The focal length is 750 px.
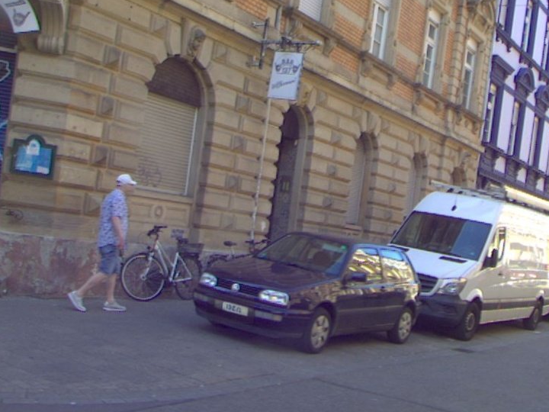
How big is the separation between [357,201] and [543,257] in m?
4.56

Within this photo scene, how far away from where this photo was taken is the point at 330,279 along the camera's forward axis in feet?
31.4

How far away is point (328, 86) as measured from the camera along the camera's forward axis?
16.0 meters

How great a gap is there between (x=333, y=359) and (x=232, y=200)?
16.2ft

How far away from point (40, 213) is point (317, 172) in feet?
23.1

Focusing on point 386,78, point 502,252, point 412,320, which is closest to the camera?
point 412,320

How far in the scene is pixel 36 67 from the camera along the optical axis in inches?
409

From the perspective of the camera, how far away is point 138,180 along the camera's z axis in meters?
12.1

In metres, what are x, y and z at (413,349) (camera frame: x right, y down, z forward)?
(2.15, 2.11, 11.37)

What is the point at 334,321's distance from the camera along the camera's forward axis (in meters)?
9.49

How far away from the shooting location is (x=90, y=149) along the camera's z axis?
35.6 feet

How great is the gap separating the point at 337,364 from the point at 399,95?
11144 millimetres

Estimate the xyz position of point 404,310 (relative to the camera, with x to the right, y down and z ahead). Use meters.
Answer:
(1.95, 1.51, 11.14)

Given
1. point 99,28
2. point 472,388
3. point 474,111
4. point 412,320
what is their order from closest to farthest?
point 472,388 < point 99,28 < point 412,320 < point 474,111

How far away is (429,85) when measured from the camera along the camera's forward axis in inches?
822

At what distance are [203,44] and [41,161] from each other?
11.1ft

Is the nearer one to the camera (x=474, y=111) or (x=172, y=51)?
(x=172, y=51)

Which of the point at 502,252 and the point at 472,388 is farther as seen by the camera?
the point at 502,252

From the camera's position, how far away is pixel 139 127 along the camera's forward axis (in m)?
11.5

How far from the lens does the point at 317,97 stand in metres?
15.8

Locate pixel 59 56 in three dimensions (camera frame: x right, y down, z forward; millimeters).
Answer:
(-2877, -1930, 10368)

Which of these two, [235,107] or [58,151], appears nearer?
[58,151]

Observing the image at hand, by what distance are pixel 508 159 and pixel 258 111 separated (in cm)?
1483
